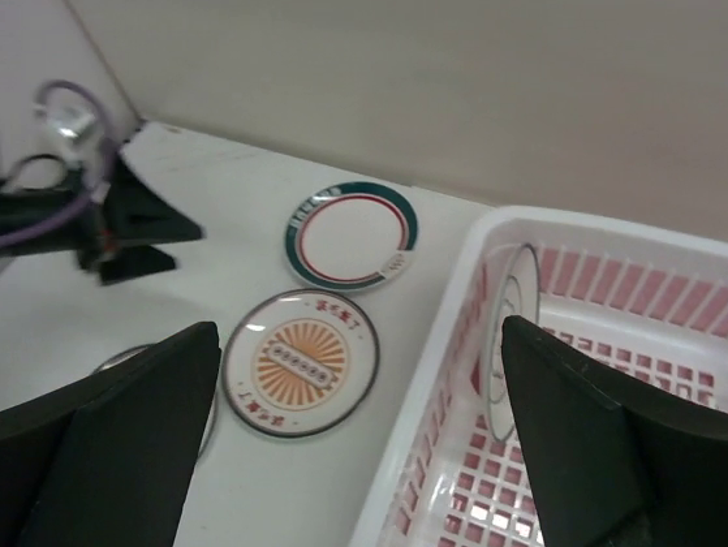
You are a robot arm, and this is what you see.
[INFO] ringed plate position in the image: (513, 296)
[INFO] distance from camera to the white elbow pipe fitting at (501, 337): White elbow pipe fitting not visible.
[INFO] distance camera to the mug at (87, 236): Can't see any mug.
